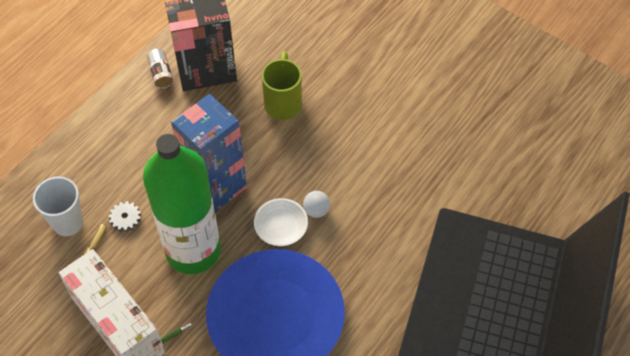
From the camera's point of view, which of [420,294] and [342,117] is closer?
[420,294]

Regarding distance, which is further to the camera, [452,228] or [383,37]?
[383,37]

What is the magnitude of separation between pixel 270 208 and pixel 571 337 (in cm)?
50.8

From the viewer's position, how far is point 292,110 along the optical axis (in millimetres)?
1699

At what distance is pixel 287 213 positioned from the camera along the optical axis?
161.9 centimetres

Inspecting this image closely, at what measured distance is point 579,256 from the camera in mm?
1495

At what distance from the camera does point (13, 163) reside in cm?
249.4

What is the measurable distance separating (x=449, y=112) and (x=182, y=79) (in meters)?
0.457

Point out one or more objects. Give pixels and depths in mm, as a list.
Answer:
- ball [316,204]: 1586 mm
- bowl [281,222]: 1611 mm

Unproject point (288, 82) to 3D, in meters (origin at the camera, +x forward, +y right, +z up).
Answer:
(1.725, -0.045, 0.163)

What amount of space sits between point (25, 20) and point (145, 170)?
1.502 metres

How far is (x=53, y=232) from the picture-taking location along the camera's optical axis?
5.274 feet

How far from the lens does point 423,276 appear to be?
61.17 inches

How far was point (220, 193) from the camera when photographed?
1.590 meters

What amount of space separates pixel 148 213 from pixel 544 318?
0.641 m

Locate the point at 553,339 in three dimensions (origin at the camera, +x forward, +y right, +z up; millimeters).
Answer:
(1461, 345, -233)

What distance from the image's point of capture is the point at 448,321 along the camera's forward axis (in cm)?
151.6
